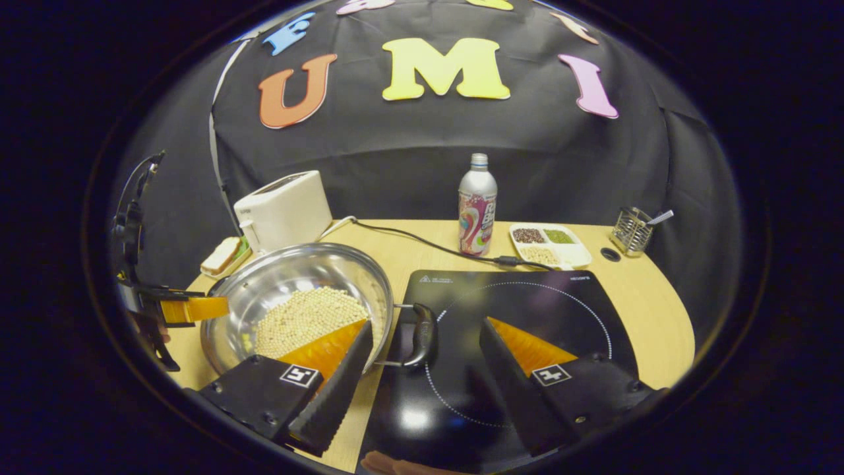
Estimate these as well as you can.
Input: Hey, how wide's the bottle? Reply in plain English.
Output: I'd estimate 62 millimeters.
Input: Along the viewing direction, how far away is the bottle? Reply in plain English.
Output: It's roughly 327 millimeters from the lens.
Input: When you look at this picture and think about how far things are from the camera, which would you say is nearer, the white toaster or the induction cooktop? Reply in plain English.
Output: Closer: the induction cooktop
